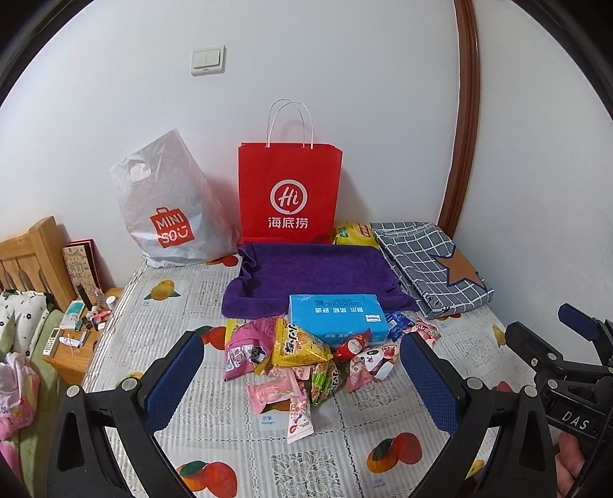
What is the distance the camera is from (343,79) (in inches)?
18.72

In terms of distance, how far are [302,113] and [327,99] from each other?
3.20 inches

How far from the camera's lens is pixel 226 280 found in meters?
0.500

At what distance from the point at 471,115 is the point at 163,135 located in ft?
2.854

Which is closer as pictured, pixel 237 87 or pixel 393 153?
pixel 237 87

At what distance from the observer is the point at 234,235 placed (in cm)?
58.3

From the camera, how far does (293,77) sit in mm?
459

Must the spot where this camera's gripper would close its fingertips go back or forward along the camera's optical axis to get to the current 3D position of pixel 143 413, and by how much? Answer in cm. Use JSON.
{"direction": "back", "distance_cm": 7.8}

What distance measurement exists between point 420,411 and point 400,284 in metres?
0.277

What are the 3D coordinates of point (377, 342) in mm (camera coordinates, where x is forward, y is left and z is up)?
(360, -124, -125)

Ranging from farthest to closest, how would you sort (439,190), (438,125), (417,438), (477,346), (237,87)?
1. (439,190)
2. (438,125)
3. (237,87)
4. (477,346)
5. (417,438)

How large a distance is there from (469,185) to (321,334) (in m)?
0.719

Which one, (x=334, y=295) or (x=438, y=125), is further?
(x=438, y=125)

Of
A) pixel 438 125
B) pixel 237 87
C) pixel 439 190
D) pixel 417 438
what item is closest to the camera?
pixel 417 438

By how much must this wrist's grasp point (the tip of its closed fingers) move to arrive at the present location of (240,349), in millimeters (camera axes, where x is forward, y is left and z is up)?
(173, 86, -80)

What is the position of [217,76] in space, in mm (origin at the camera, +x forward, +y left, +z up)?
(421, 215, 482)

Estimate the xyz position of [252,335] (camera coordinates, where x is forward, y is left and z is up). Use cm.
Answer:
(31.2, 6.9, -9.6)

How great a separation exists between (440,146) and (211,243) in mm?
757

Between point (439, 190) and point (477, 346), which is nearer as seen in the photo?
point (477, 346)

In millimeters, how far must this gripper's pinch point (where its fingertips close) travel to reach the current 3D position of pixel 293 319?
224

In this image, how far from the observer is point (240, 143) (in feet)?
1.763

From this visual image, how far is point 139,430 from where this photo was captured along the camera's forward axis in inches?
1.67

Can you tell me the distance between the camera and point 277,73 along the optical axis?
446 millimetres

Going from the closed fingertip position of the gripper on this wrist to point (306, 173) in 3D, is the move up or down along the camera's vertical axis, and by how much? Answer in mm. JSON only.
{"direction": "up", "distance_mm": 240}

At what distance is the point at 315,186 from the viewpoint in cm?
51.1

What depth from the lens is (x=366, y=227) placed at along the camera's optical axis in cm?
67.3

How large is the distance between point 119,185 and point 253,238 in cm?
35.3
